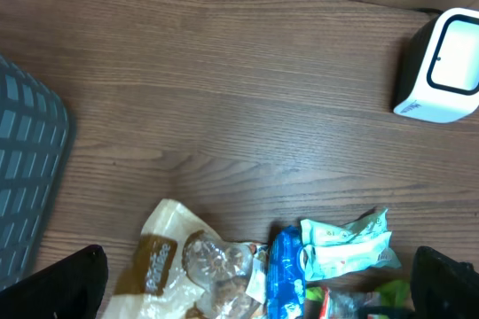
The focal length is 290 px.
Question: sideways move needed to align with the grey plastic basket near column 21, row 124 (mm)?
Answer: left 222 mm

Question: What's the approach-axis offset to the grey plastic basket from the fingertips (mm)?
Answer: ~186 mm

